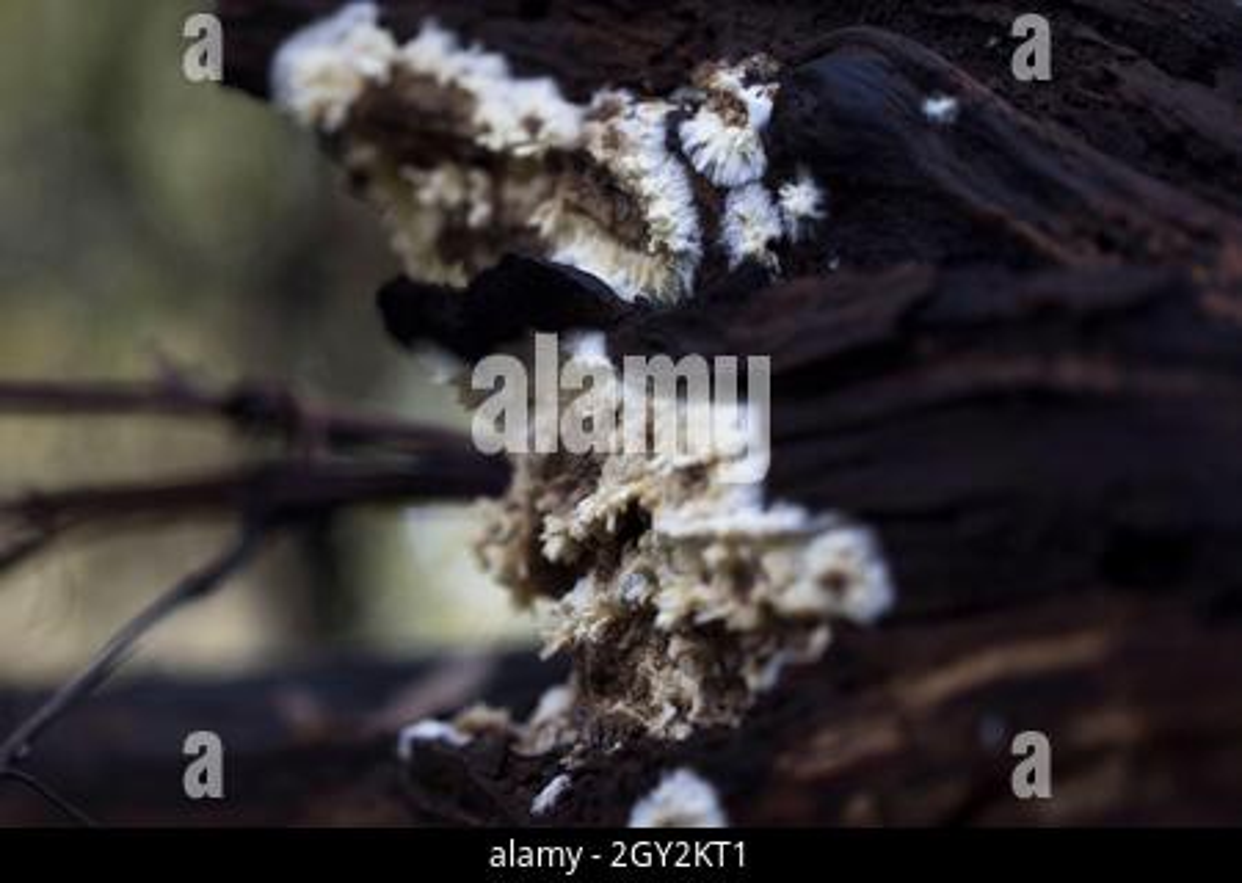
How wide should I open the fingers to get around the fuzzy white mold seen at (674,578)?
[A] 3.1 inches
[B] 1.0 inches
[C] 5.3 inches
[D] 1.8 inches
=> [D]
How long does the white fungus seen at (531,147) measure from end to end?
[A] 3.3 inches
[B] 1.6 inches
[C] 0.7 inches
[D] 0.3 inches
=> [A]
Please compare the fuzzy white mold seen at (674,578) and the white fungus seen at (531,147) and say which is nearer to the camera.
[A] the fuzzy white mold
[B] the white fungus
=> [A]
